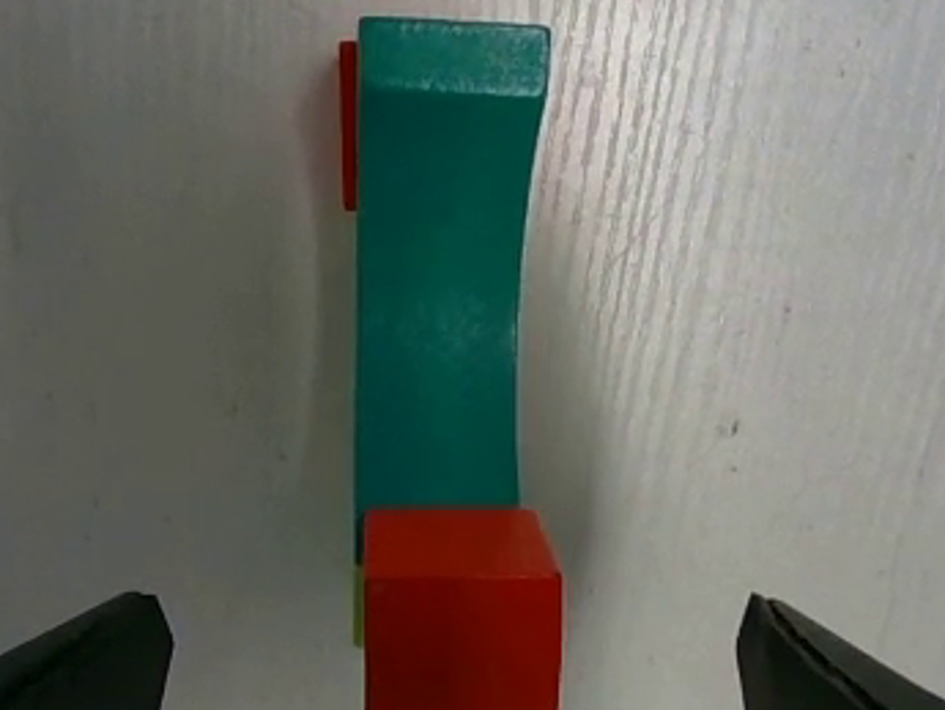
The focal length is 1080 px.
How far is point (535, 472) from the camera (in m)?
0.207
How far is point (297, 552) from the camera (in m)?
0.207
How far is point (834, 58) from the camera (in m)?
0.186
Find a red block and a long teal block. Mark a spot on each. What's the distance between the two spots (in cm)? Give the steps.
Red block: pixel (461, 585), depth ≈ 13.2 cm
Long teal block: pixel (450, 105), depth ≈ 13.8 cm
Difference in the image plane ≈ 6.1 cm
Depth difference = 13.8 − 13.2 = 0.6 cm
Distance = √(difference in the image plane² + depth difference²) = √(6.1² + 0.6²) = 6.1 cm
